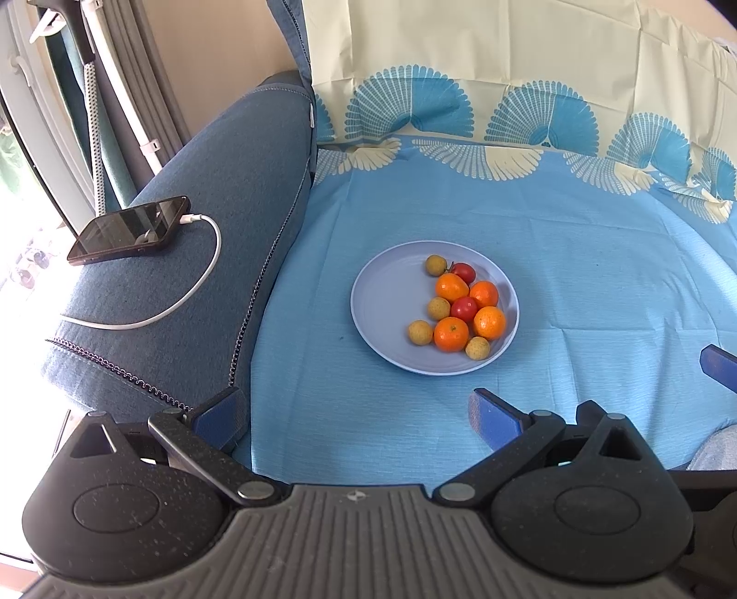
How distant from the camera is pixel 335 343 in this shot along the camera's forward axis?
1.278 ft

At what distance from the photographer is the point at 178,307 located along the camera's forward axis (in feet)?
0.92

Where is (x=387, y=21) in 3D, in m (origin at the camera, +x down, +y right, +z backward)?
(-0.544, 0.052, -0.479)

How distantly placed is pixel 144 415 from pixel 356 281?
10.87 inches

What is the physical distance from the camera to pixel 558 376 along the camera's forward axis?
333 millimetres

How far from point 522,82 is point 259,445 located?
746 mm

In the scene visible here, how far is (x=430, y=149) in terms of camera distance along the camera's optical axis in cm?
61.8

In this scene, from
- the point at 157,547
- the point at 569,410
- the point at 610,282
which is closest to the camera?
the point at 157,547

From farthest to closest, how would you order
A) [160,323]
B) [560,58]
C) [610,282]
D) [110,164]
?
[110,164] → [560,58] → [610,282] → [160,323]

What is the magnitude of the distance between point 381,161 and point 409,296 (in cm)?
33.2

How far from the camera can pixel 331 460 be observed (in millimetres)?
310

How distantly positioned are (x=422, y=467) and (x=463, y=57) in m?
0.68

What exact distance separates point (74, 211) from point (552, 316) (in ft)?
4.00

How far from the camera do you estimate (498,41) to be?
0.47 meters

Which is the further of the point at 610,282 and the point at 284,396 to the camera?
the point at 610,282

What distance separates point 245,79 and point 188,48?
21.2cm

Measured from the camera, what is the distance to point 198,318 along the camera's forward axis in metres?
0.30

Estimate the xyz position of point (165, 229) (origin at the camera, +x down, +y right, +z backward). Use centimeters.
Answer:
(-7.7, -18.9, -28.8)

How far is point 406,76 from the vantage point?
545 mm

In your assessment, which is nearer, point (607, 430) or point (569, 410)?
point (607, 430)

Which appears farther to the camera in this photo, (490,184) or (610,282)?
(490,184)

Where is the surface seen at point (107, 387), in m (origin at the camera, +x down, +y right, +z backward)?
(0.063, -0.201, -0.213)

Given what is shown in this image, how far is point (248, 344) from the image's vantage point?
36.7cm
